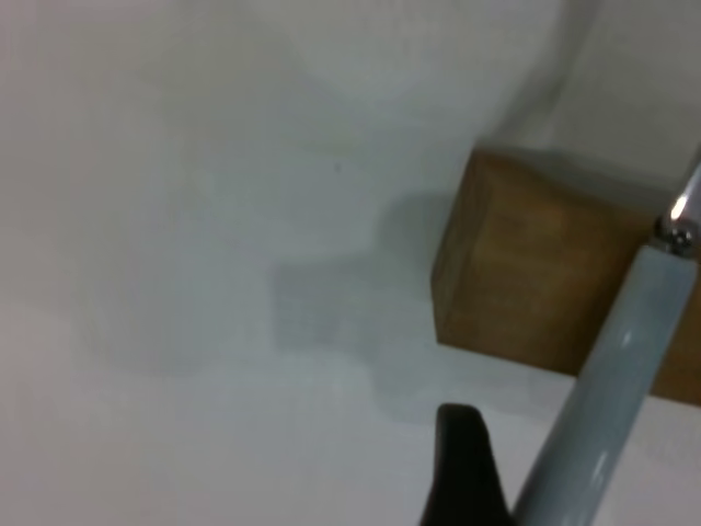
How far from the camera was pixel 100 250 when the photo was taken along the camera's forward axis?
0.162m

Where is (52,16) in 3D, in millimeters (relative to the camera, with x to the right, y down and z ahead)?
(-62, -53, 141)

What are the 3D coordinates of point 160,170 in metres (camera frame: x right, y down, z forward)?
(-0.042, -0.023, 0.152)

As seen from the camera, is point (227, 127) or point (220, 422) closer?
point (227, 127)

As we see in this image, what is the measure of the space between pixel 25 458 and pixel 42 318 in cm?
4.7

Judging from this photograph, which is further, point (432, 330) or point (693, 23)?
point (432, 330)

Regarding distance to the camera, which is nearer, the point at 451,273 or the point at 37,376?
the point at 451,273

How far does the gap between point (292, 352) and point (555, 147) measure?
0.079 metres

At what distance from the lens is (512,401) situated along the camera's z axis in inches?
6.62

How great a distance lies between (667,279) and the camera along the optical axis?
0.121m

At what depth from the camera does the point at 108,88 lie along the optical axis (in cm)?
14.6

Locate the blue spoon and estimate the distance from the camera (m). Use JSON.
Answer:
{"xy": [619, 384], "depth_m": 0.118}

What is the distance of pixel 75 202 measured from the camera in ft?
0.517

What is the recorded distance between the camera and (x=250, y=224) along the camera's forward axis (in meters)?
0.156

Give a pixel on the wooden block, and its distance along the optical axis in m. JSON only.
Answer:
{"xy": [525, 274], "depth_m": 0.126}

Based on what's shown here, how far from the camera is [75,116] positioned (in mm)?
149

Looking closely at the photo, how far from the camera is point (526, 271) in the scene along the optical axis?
126 mm

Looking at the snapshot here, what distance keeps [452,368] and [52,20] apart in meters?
0.120

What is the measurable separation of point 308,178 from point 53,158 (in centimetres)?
5.9
